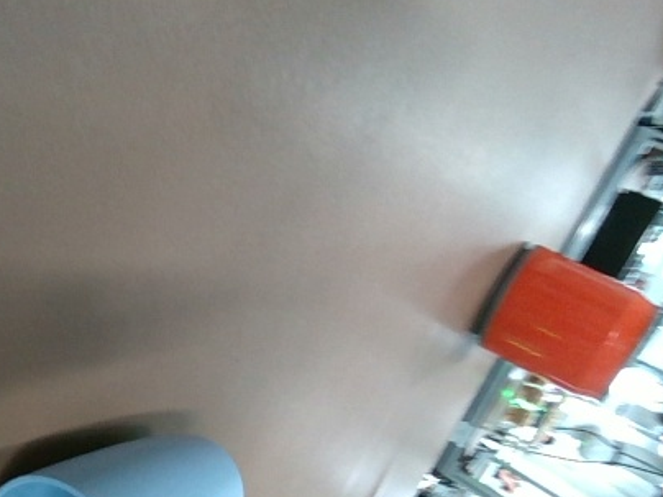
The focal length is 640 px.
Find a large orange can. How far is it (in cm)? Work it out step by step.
Pixel: (563, 320)
Opposite edges: (540, 372), (591, 269)
Apparent span = √((591 − 540)² + (372 − 269)²) = 115 px
Physical span ≈ 16.6 cm
Distance = focal length × physical span / apparent span = 640 × 16.6 / 115 = 92.4 cm
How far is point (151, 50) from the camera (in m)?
0.201
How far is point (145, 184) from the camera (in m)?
0.229
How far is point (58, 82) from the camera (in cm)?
17.9
